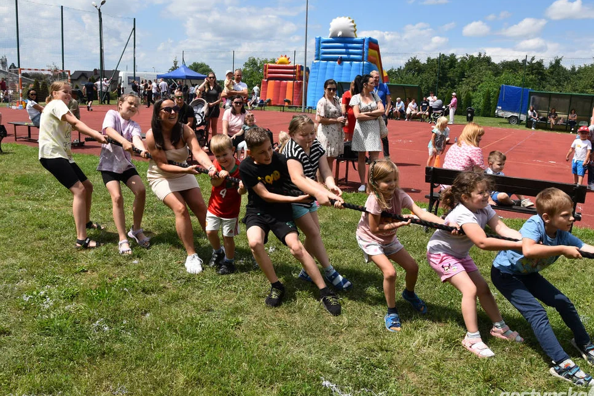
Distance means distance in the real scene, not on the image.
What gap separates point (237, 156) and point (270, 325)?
661 centimetres

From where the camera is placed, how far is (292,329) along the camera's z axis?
12.8 ft

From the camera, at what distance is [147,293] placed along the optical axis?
4.52 metres

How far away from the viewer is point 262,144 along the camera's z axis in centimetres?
415

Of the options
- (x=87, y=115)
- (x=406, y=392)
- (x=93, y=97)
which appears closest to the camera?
(x=406, y=392)

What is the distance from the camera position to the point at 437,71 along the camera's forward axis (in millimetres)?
33182

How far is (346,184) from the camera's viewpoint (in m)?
9.39

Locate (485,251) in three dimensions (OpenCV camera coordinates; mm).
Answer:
(2180, 618, 5794)

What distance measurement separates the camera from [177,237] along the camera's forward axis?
6.09 meters

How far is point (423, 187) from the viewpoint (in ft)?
30.9

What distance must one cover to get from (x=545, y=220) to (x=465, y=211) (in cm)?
52

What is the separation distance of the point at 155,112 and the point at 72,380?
277 cm

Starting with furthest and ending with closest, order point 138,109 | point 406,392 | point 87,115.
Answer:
point 87,115, point 138,109, point 406,392

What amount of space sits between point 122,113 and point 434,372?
4.19 m

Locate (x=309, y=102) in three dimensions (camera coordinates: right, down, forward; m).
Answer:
(0.76, -5.63, 29.53)

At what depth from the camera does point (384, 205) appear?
379cm

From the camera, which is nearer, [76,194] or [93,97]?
[76,194]

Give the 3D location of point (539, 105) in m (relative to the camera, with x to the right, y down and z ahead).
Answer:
(12.90, -4.91, 26.77)

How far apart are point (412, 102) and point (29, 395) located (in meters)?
27.0

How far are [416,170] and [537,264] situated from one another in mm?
7797

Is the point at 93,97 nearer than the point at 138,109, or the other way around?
the point at 138,109

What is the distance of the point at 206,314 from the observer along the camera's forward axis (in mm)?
4123

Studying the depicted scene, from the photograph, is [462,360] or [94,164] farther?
[94,164]
